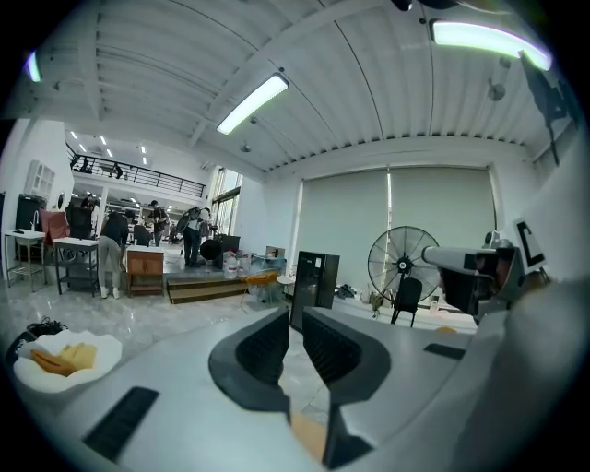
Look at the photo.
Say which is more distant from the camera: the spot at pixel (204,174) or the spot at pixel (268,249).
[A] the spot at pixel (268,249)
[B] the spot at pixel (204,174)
B
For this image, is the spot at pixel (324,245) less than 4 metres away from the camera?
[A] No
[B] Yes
B
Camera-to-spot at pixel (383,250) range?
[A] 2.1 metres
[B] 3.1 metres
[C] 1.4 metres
C
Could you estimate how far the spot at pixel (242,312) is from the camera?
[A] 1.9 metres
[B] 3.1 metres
A
